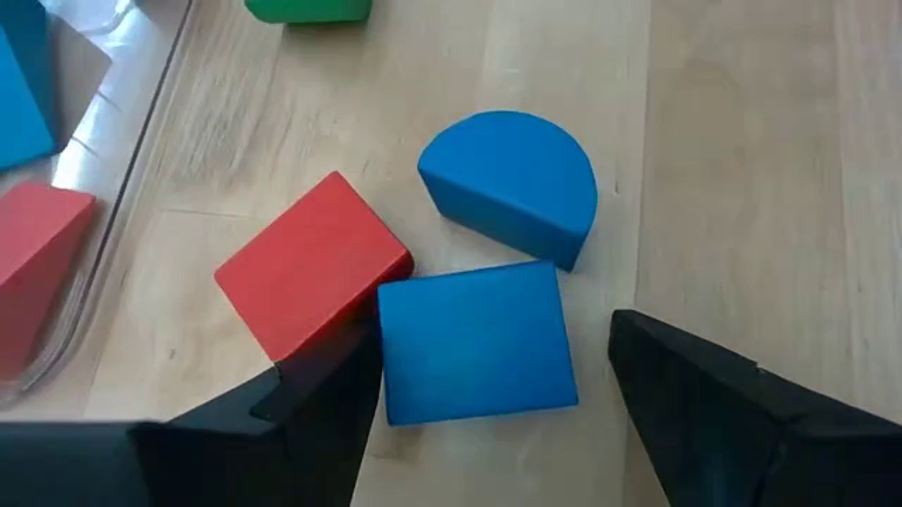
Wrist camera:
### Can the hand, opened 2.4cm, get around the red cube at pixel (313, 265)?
No.

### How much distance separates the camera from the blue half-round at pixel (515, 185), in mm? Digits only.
90

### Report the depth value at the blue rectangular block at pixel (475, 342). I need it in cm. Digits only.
8.9

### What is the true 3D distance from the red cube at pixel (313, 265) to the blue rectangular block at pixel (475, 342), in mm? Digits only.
39

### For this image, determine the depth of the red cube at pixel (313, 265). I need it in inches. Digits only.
3.9

